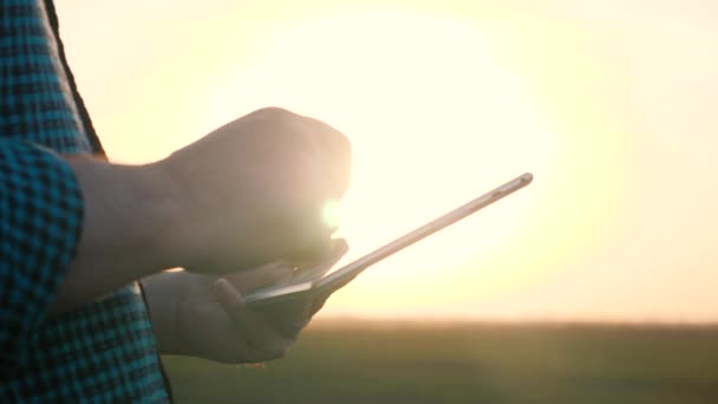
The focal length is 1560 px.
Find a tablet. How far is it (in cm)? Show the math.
Location: (382, 253)
Opposite edges: (254, 307), (533, 177)
Size in the image = √((533 − 254)² + (307 − 177)²) = 308 px
Real size ≈ 19.0 cm
Depth = focal length × real size ÷ size in the image = 1560 × 19.0 ÷ 308 = 96.2 cm
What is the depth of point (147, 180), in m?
0.725
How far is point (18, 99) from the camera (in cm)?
79.3
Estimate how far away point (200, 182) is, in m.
0.737
